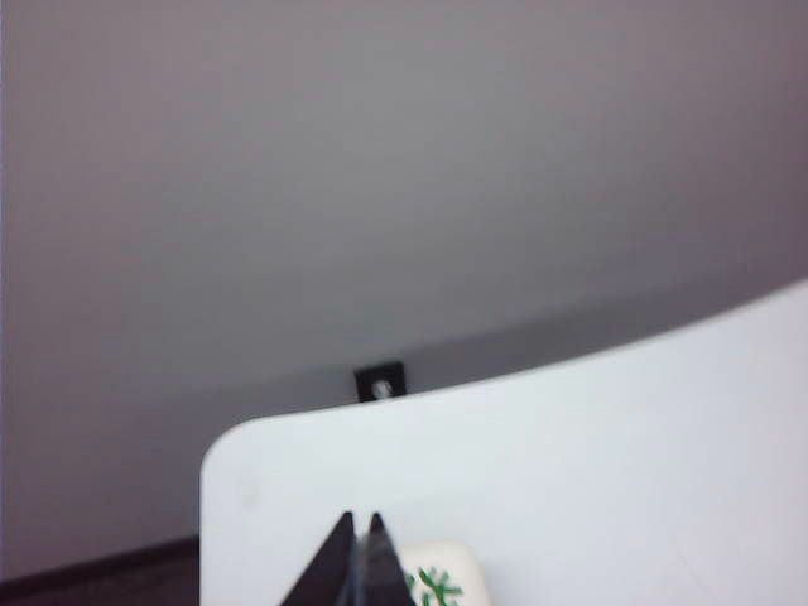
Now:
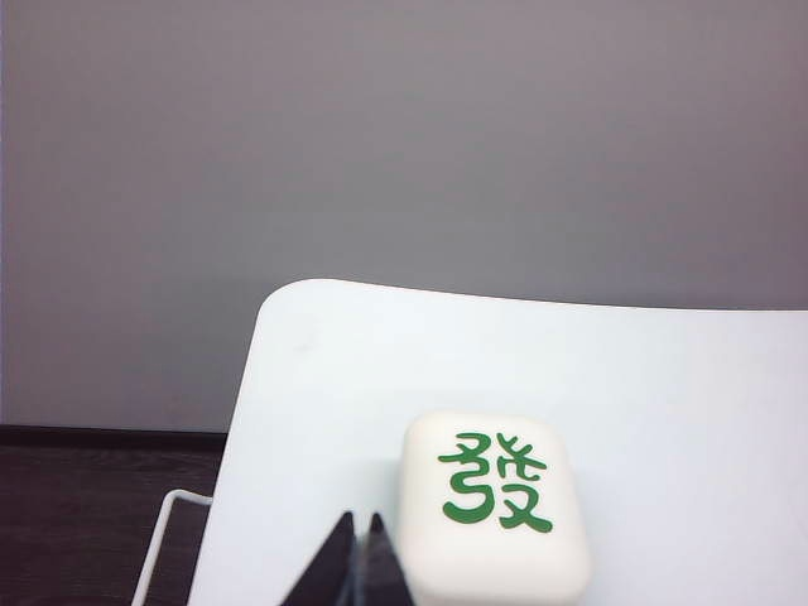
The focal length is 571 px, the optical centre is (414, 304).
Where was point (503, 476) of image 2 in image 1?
out of view
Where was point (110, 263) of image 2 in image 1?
[51, 415]
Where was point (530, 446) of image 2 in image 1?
[447, 572]
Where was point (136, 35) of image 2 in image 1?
[26, 217]
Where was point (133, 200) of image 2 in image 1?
[59, 355]
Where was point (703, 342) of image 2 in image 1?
[588, 397]
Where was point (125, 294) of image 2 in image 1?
[74, 439]
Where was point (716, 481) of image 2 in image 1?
[611, 535]
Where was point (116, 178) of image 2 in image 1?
[38, 341]
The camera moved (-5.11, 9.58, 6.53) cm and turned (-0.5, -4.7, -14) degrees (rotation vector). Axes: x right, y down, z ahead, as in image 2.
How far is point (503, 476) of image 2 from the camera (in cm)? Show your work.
Same point in image 1: out of view, so can't triangulate
Depth by eye ≈ 27.7 cm
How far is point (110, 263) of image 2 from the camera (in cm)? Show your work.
Same point in image 1: (51, 415)
Lens distortion: small
Corrected for the turn = (51, 415) rotated by (0.5, 4.7, 14) degrees = (99, 324)
Disparity in y = 324 - 263 = 61 px
Pixels from centre = 324 - 304 = 20 px
Depth = (focal length · move down - pixels from centre · move ahead) / disparity = (571 · 9.58 - 20 · 6.53) / 61 = (5470.18 - 130.6) / 61 = 5339.58 / 61 = 87.5 cm
